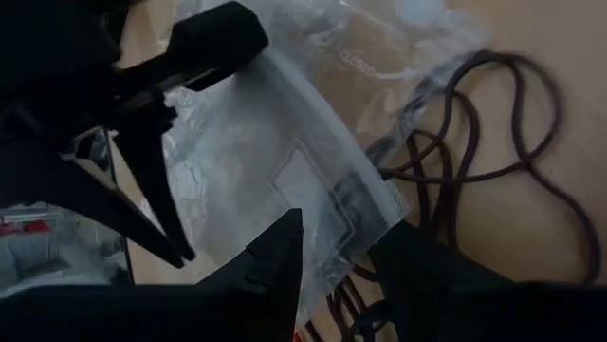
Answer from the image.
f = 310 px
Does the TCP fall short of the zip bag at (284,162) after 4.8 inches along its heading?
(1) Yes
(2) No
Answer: 2
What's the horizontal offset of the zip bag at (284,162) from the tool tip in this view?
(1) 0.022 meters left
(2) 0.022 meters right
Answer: 1
